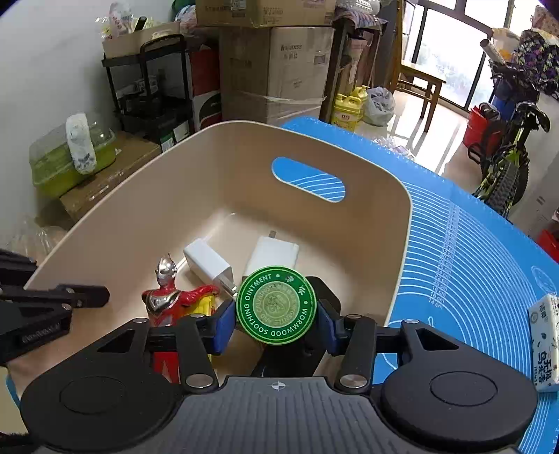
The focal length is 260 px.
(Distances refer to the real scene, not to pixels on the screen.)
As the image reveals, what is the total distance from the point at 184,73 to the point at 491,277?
3.412 ft

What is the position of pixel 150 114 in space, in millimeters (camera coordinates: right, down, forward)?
(-479, -489, 799)

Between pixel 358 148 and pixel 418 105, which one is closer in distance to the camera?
pixel 358 148

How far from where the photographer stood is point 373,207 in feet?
0.740

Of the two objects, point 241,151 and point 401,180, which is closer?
point 241,151

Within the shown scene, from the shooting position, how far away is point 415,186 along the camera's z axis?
38.8cm

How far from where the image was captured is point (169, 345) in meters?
0.083

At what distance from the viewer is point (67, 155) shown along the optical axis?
599 mm

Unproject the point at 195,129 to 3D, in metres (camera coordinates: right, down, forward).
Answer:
(-0.346, -0.480, 0.966)

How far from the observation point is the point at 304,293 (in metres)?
0.137

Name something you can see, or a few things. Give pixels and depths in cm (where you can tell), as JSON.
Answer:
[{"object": "green lid", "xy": [275, 306], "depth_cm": 13.6}, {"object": "mat", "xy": [471, 262], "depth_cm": 30.0}, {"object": "tissue pack", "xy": [545, 342]}, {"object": "beige bin", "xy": [174, 192], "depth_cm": 22.9}]

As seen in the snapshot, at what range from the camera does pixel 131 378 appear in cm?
5.2

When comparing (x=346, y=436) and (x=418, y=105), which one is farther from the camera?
(x=418, y=105)

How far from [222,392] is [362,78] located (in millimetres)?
1916

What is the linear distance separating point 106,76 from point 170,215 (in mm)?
1013

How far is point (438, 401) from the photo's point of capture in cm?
4.3

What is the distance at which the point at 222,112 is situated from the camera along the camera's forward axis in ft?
3.122

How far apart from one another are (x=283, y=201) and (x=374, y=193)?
0.335 ft
